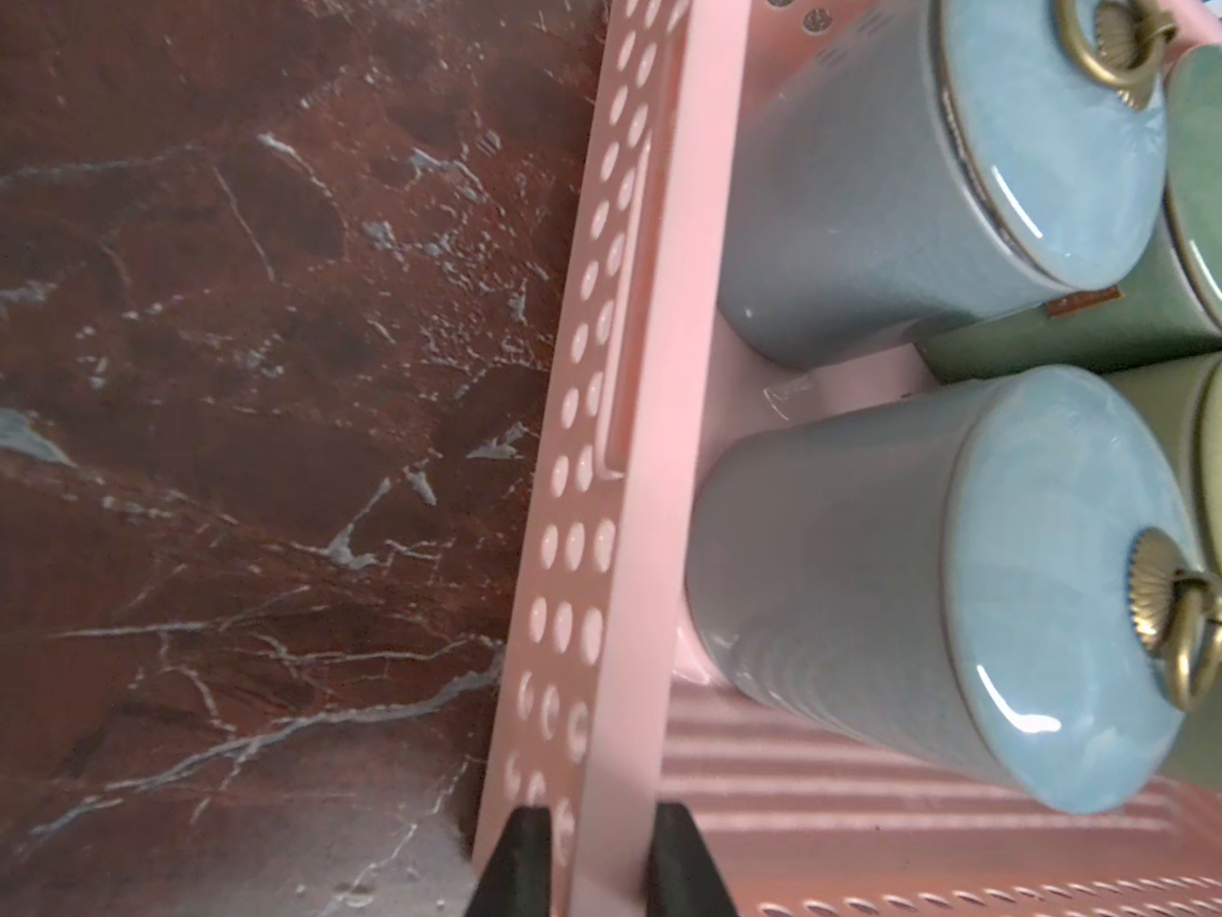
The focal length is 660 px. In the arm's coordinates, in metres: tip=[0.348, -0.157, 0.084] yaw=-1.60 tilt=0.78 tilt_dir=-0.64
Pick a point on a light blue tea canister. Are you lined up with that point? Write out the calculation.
Light blue tea canister: at (947, 182)
Going straight down, the gripper lands at: (598, 829)
Offset right in the picture ≈ 0.067 m
Offset up in the picture ≈ 0.103 m
Picture right, in the arm's axes = (cos(yaw), sin(yaw)) = (cos(-1.60), sin(-1.60)) = (-0.029, -1.000)
Picture up, in the arm's axes = (-sin(yaw), cos(yaw)) = (1.000, -0.029)
Move = offset right × picture right + offset up × picture up = 0.067 × (-0.029, -1.000) + 0.103 × (1.000, -0.029) = (0.101, -0.070) m
Target = tip + move = (0.348, -0.157) + (0.101, -0.070) = (0.449, -0.227) m
Length of the move = √(0.101² + (-0.070)²) = 0.123 m
Lined up (within 0.02 m)? 0.123 ≥ 0.02, so no
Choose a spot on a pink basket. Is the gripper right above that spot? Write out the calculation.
Pink basket: at (954, 915)
Going straight down, the gripper lands at: (598, 829)
Offset right in the picture ≈ 0.122 m
Offset up in the picture ≈ -0.050 m
Picture right, in the arm's axes = (cos(yaw), sin(yaw)) = (cos(-1.60), sin(-1.60)) = (-0.029, -1.000)
Picture up, in the arm's axes = (-sin(yaw), cos(yaw)) = (1.000, -0.029)
Move = offset right × picture right + offset up × picture up = 0.122 × (-0.029, -1.000) + (-0.050) × (1.000, -0.029) = (-0.054, -0.121) m
Target = tip + move = (0.348, -0.157) + (-0.054, -0.121) = (0.294, -0.278) m
Length of the move = √((-0.054)² + (-0.121)²) = 0.133 m
Lined up (within 0.02 m)? 0.133 ≥ 0.02, so no
